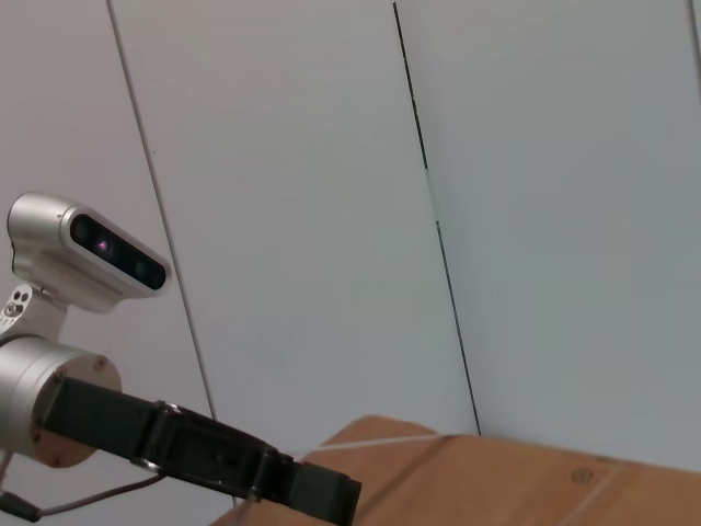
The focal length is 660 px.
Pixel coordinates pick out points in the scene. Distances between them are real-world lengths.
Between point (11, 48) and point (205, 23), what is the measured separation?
8.69 inches

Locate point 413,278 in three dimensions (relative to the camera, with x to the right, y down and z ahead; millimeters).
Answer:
(85, 22, 1018)

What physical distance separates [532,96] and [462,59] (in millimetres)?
132

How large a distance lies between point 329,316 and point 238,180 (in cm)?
23.0

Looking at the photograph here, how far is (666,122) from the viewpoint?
27.66 inches

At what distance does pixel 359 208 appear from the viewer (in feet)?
3.135

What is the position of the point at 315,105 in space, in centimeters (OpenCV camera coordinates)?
(-5.7, -21.5, 90.0)

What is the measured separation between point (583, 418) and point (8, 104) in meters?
0.786

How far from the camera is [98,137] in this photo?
2.401ft

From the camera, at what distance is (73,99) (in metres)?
0.715

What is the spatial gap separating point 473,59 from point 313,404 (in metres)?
0.519

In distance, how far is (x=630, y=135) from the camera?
739 mm

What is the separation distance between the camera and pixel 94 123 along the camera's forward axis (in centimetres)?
72.9

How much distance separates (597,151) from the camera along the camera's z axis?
778 mm

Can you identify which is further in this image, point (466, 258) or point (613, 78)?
point (466, 258)

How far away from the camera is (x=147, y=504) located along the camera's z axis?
2.566 ft

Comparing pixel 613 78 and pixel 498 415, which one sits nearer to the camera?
pixel 613 78

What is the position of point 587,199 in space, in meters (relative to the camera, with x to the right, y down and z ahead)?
(0.278, -0.078, 0.807)

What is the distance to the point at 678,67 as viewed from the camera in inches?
26.65

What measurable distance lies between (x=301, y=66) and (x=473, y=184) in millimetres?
293

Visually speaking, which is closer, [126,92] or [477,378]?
[126,92]
